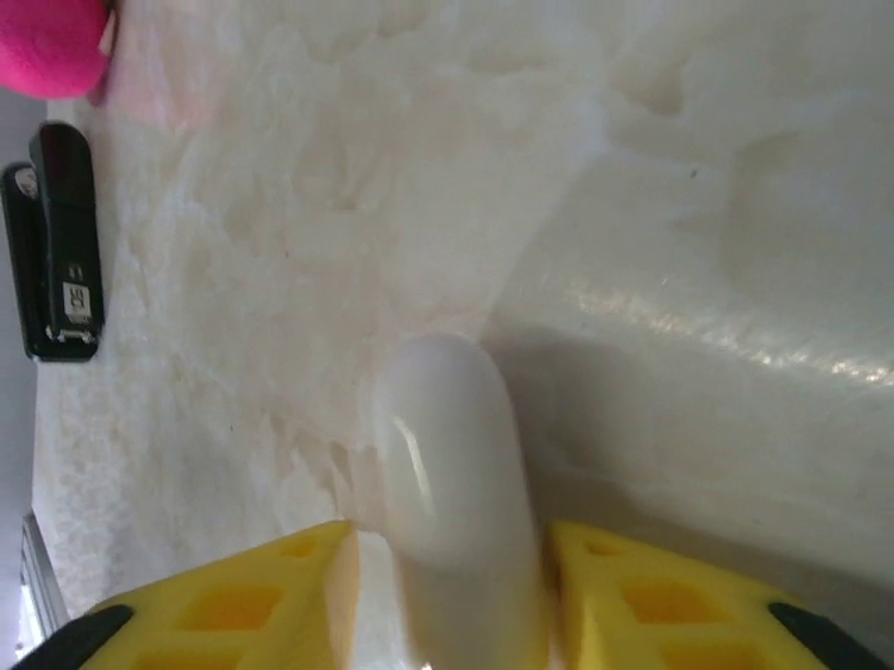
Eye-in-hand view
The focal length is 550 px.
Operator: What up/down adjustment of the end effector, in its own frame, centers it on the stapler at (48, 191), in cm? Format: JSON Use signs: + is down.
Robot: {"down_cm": -0.9}
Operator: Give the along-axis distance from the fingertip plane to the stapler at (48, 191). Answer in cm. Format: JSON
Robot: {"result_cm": 27.7}
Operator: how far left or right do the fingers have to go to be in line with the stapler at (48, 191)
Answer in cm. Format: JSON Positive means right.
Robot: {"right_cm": -24.8}
